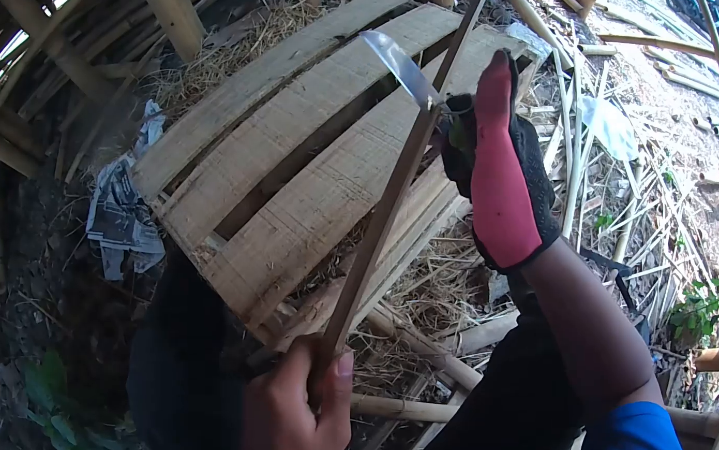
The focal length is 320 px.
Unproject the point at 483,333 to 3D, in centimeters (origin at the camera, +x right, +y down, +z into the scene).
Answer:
(27.8, 23.8, 63.9)

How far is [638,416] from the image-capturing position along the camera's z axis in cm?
16.4

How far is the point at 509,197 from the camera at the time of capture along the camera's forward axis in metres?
0.185

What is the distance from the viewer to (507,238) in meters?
0.198

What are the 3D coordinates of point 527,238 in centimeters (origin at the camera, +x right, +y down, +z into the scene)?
(11.2, 0.7, 19.2)

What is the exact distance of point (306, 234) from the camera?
0.315 meters

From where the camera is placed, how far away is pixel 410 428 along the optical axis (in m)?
0.605

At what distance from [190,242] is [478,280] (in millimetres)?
640

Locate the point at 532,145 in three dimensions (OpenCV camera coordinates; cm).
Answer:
(11.8, -5.7, 19.1)

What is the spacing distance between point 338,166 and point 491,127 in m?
0.204

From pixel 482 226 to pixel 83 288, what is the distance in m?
1.077

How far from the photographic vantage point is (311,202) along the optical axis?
331 mm

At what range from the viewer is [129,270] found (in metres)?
0.704

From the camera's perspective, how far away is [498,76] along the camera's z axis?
0.542ft

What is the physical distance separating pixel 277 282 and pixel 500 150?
0.745 ft

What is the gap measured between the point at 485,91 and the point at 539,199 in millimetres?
79

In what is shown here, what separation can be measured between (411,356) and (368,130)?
447 millimetres

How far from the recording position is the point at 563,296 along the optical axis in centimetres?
21.7
